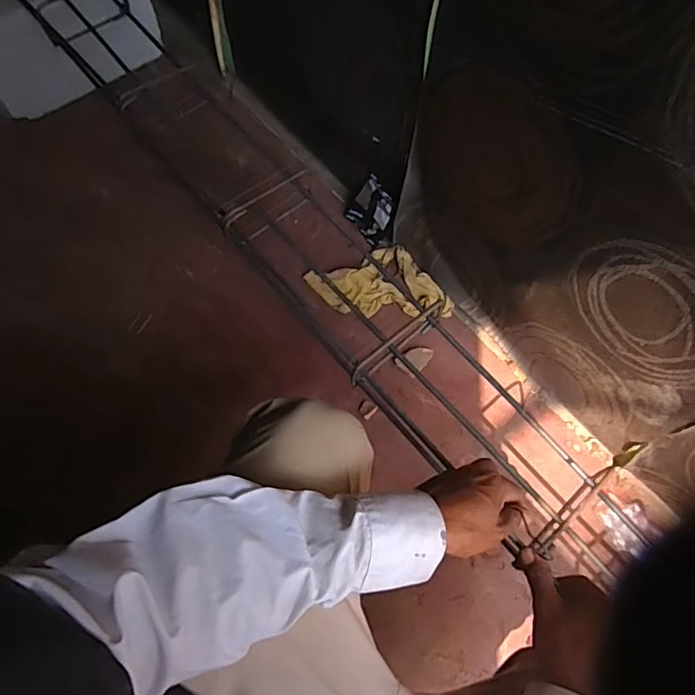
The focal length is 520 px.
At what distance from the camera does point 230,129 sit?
3.214 ft

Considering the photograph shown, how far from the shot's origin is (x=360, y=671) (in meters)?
0.42

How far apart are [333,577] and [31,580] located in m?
0.19

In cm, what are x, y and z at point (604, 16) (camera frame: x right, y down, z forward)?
(22.1, -28.4, 44.8)

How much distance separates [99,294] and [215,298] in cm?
19.4

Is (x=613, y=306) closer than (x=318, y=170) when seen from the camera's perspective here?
Yes

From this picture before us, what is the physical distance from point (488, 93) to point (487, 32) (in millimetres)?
66

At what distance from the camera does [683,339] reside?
0.59 metres

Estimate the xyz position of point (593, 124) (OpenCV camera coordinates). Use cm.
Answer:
(24.5, -22.2, 51.9)

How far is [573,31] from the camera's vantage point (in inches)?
18.71

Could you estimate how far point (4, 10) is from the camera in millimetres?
945

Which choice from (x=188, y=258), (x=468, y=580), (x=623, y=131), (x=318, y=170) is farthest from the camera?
(x=318, y=170)

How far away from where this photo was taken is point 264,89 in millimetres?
1066

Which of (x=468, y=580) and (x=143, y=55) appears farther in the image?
(x=143, y=55)

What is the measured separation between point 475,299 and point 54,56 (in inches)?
38.19

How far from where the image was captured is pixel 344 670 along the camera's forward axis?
0.42 meters

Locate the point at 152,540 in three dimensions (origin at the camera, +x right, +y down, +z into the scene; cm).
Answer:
(-13.0, 12.8, 34.7)

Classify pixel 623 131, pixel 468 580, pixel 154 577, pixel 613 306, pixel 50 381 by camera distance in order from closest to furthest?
pixel 154 577, pixel 623 131, pixel 613 306, pixel 468 580, pixel 50 381

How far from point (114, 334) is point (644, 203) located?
2.654ft

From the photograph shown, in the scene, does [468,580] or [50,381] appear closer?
[468,580]

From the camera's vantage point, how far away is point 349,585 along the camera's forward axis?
395 mm

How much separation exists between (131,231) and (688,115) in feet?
2.70

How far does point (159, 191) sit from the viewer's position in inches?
36.69
